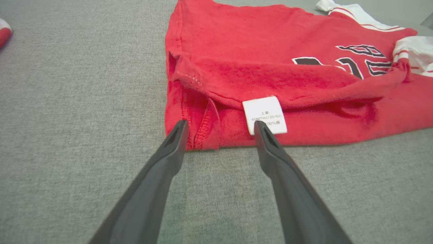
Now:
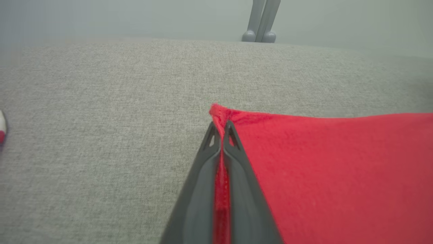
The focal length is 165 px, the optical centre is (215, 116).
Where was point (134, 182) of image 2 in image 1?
[104, 48]
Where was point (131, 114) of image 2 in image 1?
[102, 20]
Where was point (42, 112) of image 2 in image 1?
[38, 22]
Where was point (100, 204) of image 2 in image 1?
[81, 57]
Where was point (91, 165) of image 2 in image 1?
[75, 42]
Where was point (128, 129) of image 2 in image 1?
[100, 27]
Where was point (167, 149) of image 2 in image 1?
[126, 35]
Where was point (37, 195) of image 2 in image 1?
[38, 57]
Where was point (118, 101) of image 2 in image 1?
[93, 15]
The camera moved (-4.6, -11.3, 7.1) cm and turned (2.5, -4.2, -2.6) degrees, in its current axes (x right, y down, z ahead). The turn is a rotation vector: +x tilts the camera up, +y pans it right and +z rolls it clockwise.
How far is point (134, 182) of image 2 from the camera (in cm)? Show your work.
Same point in image 1: (104, 48)
Lens distortion: small
Corrected for the turn = (104, 48) rotated by (-2.5, 4.2, 2.6) degrees = (125, 55)
Parallax in y = 55 - 182 = -127 px
Pixels from centre = 55 - 116 = -61 px
Depth = (focal length × move down - pixels from centre × move ahead) / parallax = (165 × (-11.3) - (-61) × 7.1) / (-127) = (-1864.5 - (-433.1)) / (-127) = -1431.4 / (-127) = 11.3 cm
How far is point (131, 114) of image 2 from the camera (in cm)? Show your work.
Same point in image 1: (102, 20)
Lens distortion: small
Corrected for the turn = (102, 20) rotated by (-2.5, 4.2, 2.6) degrees = (125, 29)
Parallax in y = 29 - 114 = -85 px
Pixels from centre = 29 - 116 = -87 px
Depth = (focal length × move down - pixels from centre × move ahead) / parallax = (165 × (-11.3) - (-87) × 7.1) / (-85) = (-1864.5 - (-617.7)) / (-85) = -1246.8 / (-85) = 14.7 cm
